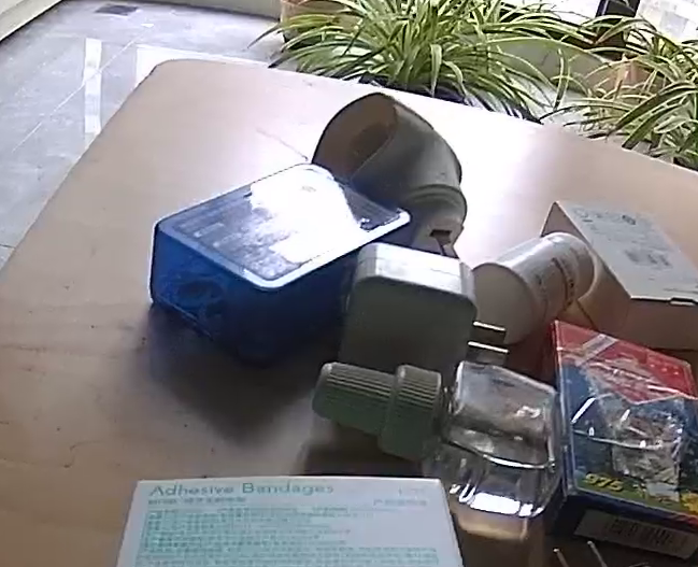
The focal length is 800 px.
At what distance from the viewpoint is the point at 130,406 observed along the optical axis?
9.44 inches

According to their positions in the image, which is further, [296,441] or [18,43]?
[18,43]

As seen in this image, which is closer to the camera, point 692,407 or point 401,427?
point 401,427

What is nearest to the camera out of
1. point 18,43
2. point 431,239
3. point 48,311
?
point 48,311

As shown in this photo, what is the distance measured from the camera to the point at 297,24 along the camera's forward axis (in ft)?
4.46

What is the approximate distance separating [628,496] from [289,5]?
5.001 feet

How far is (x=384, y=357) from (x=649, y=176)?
0.30m

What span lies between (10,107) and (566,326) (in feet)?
3.96

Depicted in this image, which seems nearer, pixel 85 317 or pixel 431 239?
pixel 85 317

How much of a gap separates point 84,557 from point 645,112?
116.4 centimetres

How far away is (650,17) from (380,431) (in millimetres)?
1884

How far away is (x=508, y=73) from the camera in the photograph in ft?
4.09

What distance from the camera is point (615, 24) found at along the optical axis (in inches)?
64.24

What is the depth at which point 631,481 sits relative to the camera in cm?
22.7

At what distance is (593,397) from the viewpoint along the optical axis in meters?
0.26

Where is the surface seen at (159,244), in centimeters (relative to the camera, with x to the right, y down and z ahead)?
(-6.3, -1.4, 26.8)

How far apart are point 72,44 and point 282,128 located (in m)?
1.29

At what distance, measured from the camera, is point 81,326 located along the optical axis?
0.27m

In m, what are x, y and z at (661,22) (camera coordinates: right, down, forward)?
(0.763, -0.673, 1.812)

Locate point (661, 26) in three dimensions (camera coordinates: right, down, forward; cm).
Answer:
(76.3, -66.2, 181.4)

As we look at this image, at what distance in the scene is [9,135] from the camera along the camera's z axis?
1.18 metres

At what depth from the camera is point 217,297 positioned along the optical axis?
260 mm

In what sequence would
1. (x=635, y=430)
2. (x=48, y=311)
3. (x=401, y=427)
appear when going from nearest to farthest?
(x=401, y=427), (x=635, y=430), (x=48, y=311)
